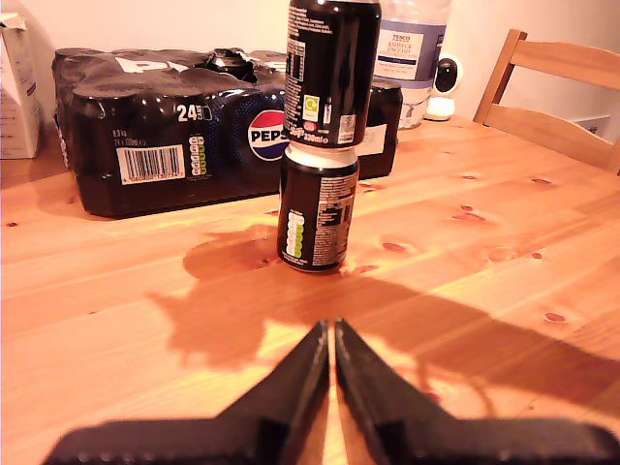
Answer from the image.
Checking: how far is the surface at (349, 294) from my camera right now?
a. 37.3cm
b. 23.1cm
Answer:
a
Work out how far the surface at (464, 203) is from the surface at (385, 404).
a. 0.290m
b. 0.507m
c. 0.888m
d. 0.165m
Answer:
b
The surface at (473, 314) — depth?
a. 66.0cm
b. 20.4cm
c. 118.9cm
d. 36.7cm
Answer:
d
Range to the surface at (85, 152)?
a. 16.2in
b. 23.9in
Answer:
a
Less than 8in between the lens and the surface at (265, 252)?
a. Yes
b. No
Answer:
b
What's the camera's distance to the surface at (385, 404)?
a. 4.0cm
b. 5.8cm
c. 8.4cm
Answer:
c
